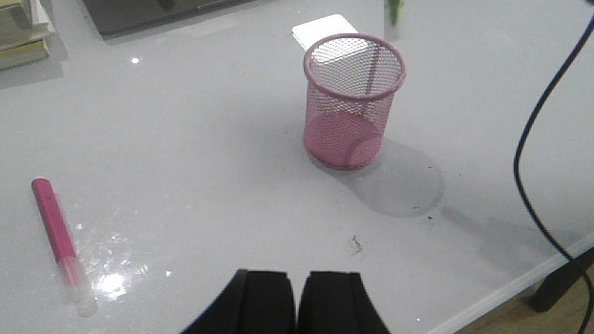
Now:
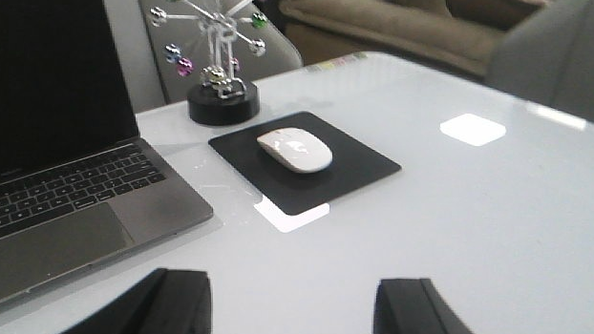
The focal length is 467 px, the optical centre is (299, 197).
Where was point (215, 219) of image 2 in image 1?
out of view
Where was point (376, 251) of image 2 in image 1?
[433, 13]
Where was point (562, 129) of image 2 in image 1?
out of view
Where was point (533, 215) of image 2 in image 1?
[554, 3]
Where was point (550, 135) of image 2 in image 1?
out of view
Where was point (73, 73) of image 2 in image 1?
out of view
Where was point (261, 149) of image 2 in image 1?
out of view
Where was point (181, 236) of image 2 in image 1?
out of view
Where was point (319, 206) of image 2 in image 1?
out of view
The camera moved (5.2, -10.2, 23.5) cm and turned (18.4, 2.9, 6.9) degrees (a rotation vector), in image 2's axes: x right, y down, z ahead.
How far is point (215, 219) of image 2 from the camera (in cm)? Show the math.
Match in image 1: out of view, so can't triangulate
Depth ≈ 49.2 cm
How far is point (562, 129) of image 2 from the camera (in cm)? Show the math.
Match in image 1: out of view, so can't triangulate
Depth ≈ 63.7 cm
